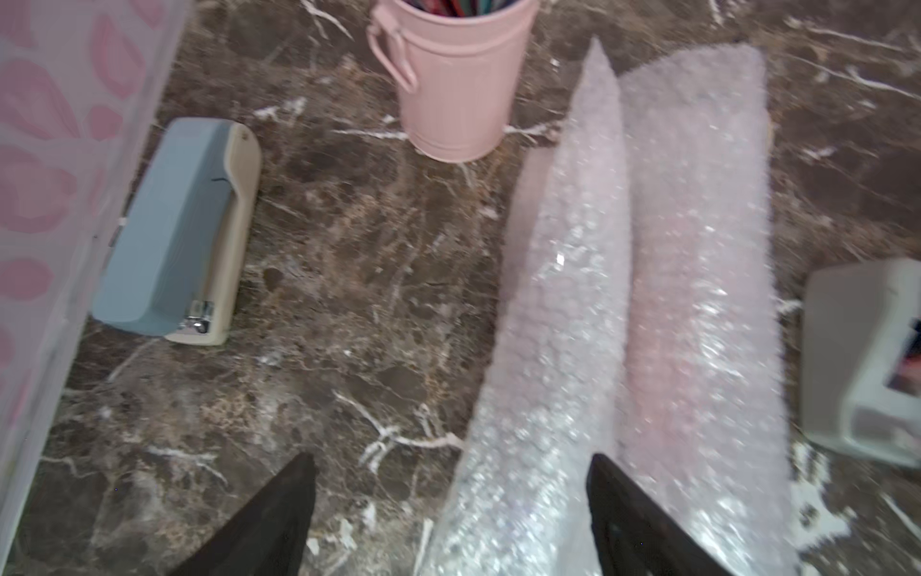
estimated 3D distance, the pencil cup at (x=452, y=61) to the stapler at (x=171, y=277) (m) = 0.20
the stapler at (x=171, y=277) max extent (m) = 0.14
